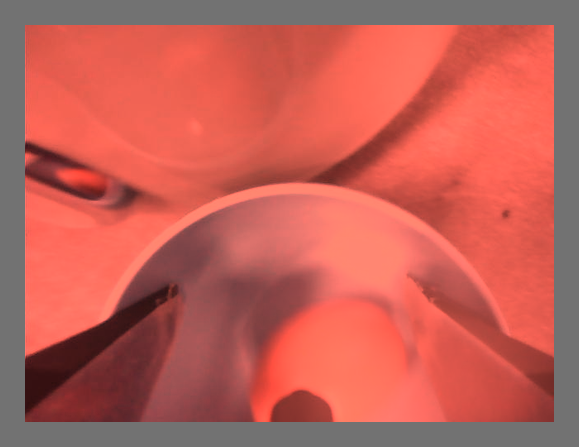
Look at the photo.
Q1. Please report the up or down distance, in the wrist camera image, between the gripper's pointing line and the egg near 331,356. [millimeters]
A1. 11 mm down

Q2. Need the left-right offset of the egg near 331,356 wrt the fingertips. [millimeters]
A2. 11 mm right

